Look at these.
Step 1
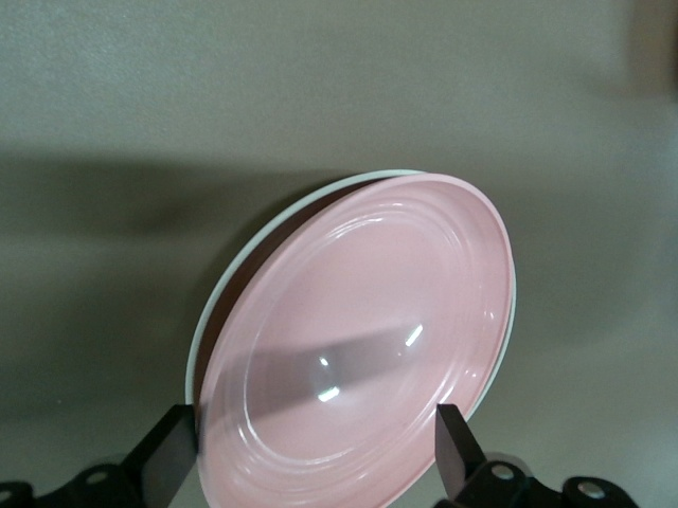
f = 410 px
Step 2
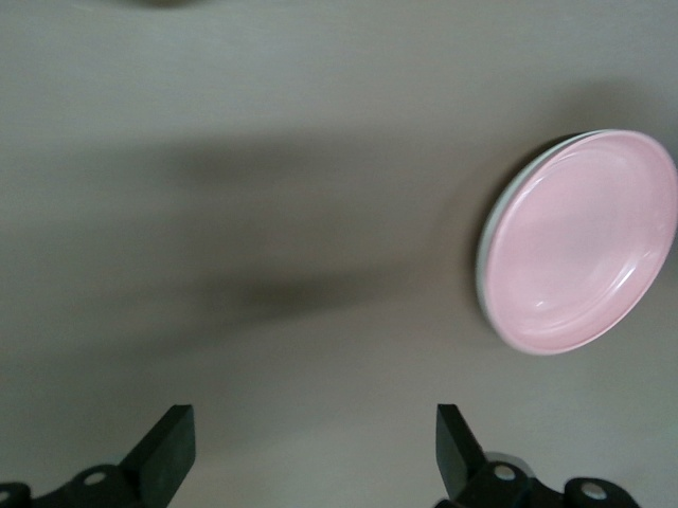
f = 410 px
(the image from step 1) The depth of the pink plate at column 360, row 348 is 0.22 m.
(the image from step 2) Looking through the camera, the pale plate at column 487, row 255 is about 0.33 m away.
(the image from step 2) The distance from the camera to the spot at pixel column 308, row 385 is 0.35 m.
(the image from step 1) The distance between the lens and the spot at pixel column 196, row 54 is 0.16 m.
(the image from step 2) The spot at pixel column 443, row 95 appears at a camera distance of 0.29 m.
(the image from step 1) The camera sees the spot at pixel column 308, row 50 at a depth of 0.18 m.
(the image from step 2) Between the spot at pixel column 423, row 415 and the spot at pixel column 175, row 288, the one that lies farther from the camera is the spot at pixel column 423, row 415.
